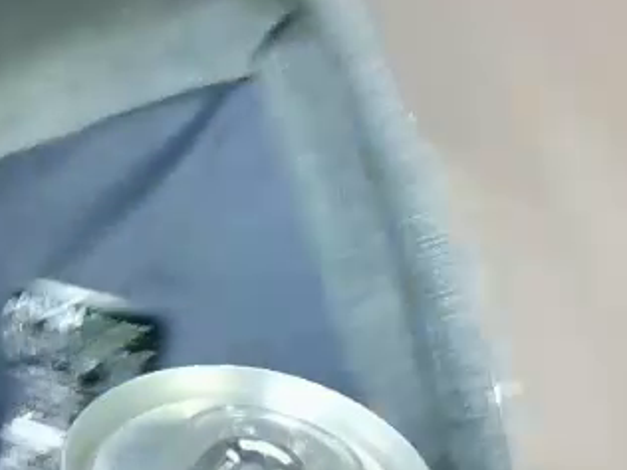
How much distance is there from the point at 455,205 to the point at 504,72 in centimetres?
6.1

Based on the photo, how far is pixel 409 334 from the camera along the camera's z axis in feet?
0.82

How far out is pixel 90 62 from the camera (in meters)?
0.28

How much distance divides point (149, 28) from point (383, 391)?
0.550 ft

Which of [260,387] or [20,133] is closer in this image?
[260,387]

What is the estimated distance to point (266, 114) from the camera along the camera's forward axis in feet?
0.90

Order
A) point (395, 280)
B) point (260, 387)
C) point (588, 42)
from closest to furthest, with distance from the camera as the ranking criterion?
point (260, 387)
point (395, 280)
point (588, 42)

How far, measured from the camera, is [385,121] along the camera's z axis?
0.19 metres

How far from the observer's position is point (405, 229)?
0.20m

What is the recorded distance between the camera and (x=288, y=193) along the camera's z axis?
0.878 feet

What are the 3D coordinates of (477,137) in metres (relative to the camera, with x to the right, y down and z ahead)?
(0.065, -0.039, 0.277)

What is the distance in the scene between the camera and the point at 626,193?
27.1 cm

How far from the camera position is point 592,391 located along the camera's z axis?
0.26m

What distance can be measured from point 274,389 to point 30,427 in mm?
137

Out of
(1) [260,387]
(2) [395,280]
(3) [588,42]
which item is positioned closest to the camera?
(1) [260,387]

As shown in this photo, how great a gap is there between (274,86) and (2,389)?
161 millimetres

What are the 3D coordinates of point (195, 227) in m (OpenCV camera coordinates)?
(-0.044, -0.003, 0.268)

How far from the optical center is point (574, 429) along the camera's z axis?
0.25m

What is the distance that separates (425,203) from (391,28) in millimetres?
128

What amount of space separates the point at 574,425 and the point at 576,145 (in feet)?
0.36

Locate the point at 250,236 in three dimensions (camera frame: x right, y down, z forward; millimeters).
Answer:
(-23, 1, 266)

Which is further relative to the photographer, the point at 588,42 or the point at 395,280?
the point at 588,42
